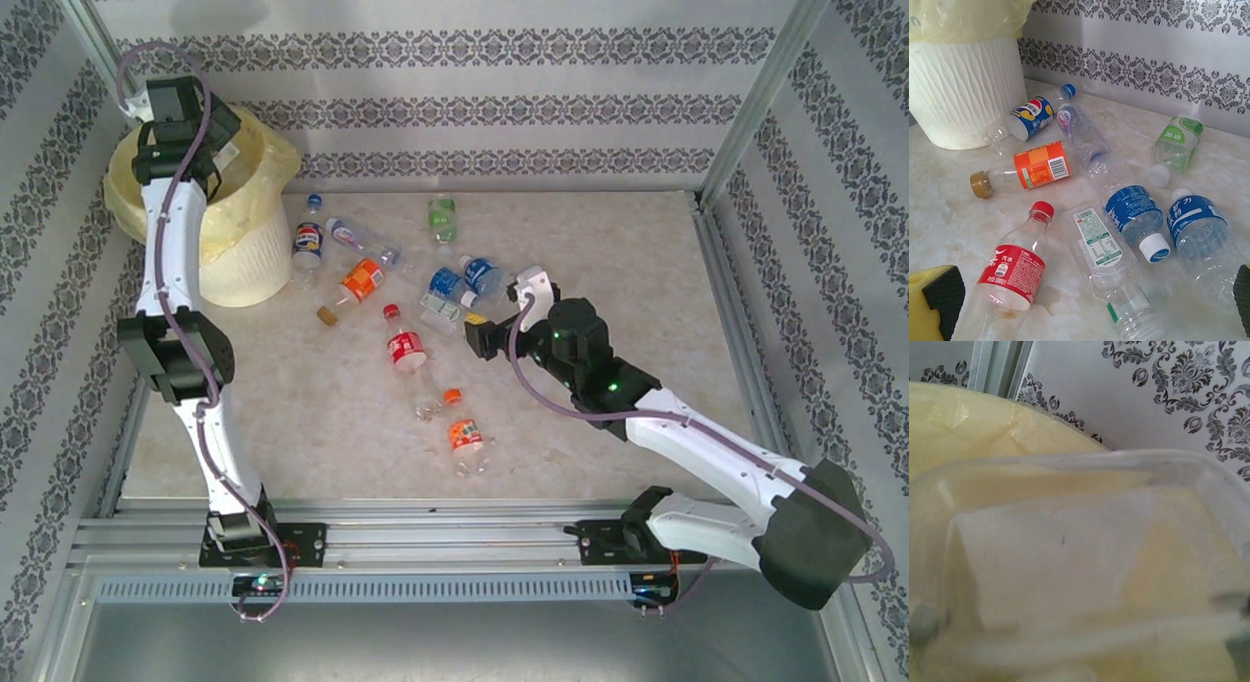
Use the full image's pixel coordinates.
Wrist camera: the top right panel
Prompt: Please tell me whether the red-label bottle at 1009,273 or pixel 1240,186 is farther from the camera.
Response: Pixel 1240,186

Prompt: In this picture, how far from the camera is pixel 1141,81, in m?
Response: Roughly 0.583 m

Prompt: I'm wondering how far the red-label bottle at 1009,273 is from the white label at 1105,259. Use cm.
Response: Roughly 9.8 cm

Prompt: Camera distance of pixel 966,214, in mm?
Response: Roughly 434 mm

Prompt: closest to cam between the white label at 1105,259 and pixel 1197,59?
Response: The white label at 1105,259

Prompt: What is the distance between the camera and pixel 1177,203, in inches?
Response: Roughly 13.5 in

